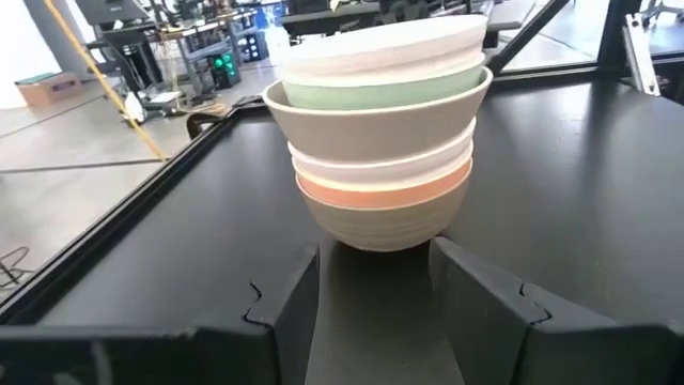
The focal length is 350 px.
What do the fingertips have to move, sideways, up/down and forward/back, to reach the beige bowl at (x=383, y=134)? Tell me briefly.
Shift 1.3 cm right, 1.9 cm up and 11.5 cm forward.

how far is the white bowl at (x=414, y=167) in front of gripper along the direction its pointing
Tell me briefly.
Approx. 12.6 cm.

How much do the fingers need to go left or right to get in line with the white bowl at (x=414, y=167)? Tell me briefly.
Just about 3.5 cm right.

